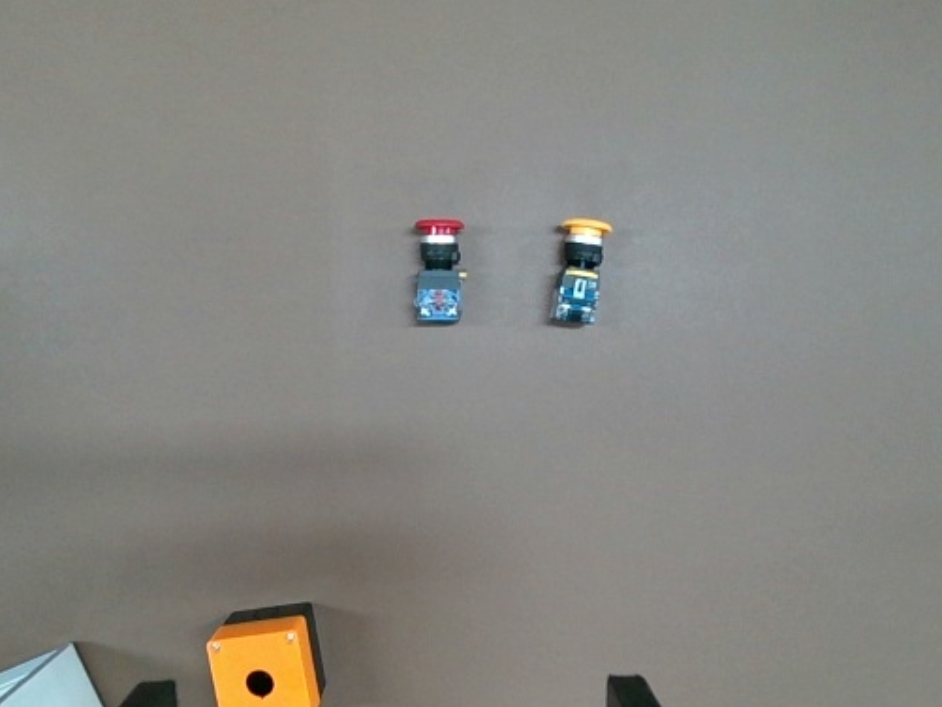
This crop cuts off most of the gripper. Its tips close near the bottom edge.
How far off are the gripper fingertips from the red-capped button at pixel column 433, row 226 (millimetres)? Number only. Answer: 441
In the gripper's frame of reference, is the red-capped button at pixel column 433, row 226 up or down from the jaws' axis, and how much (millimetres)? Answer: up: 165
